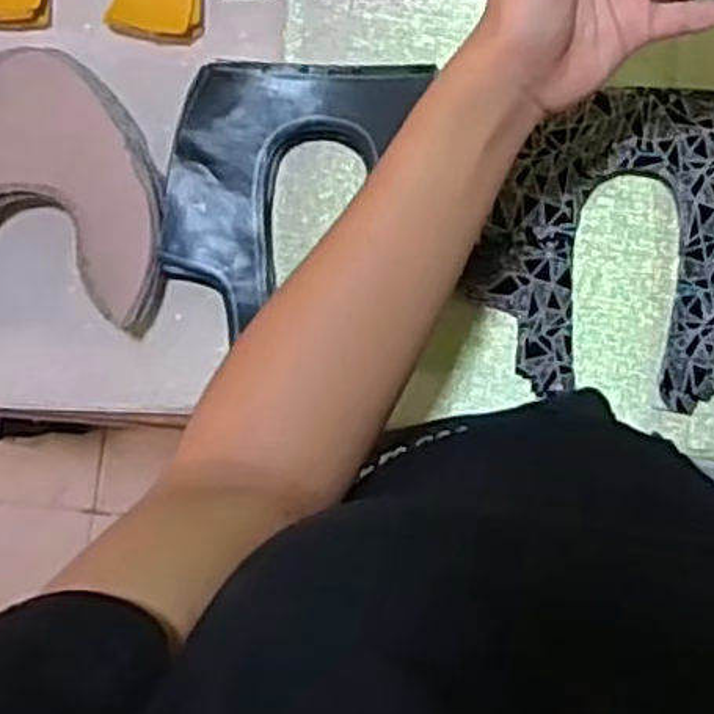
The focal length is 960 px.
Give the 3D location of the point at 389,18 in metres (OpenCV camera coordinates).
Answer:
(0.021, -0.227, 0.627)

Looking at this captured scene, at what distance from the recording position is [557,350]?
589mm

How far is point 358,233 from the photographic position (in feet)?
1.317

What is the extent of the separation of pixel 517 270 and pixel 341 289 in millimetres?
219

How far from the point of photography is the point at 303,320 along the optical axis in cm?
40.4

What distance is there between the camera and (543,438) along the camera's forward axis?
1.631 feet

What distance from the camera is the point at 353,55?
0.631m

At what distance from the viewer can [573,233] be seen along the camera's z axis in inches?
23.03

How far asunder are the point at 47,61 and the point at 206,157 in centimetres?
11.5

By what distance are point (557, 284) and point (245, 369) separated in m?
0.252

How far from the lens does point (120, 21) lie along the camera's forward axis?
64.1cm

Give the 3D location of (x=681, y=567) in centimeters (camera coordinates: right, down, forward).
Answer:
(16.4, 10.5, 48.6)

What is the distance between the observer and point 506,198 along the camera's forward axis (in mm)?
581

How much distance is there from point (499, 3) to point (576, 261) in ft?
0.830

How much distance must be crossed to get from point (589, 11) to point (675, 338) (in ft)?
0.809

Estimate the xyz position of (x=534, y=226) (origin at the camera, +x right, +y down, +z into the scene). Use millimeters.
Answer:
(109, -80, 580)

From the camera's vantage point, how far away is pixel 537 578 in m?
0.493

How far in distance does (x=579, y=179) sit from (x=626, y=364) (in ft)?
0.393
